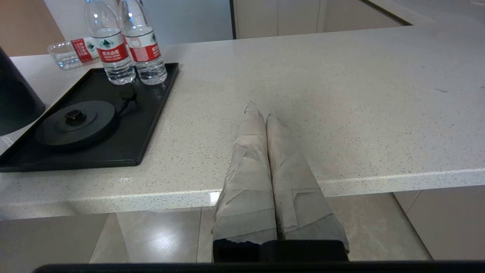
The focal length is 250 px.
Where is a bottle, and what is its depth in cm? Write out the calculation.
Location: (100, 17)
Edge pixels: (95, 45), (122, 36)
Apparent span = √((122 - 95)² + (45 - 36)²) = 28 px
Real span ≈ 6.0 cm
Distance = focal length · real span / apparent span = 250 · 6.0 / 28 = 53.6 cm
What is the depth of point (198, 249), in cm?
117.7
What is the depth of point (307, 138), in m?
0.418
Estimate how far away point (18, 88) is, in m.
0.483
